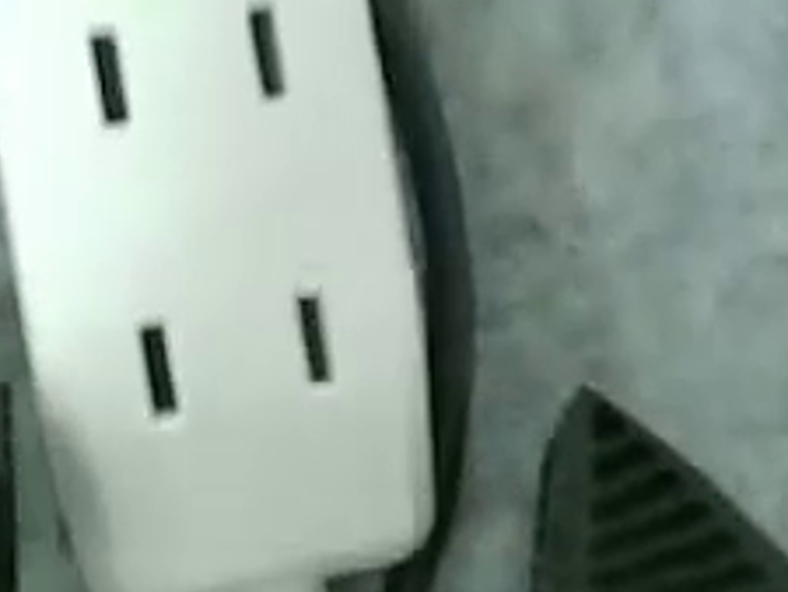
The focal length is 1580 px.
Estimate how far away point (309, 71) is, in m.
0.12
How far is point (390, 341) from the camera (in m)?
0.12
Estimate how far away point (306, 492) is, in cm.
11.9
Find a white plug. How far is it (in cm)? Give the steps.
Pixel: (183, 96)
Edges: (27, 337), (415, 275)
Span in the image = √((415 − 27)² + (337 − 275)²) = 393 px
True span ≈ 2.9 cm
Depth = focal length × true span / span in the image = 1580 × 2.9 / 393 = 11.7 cm
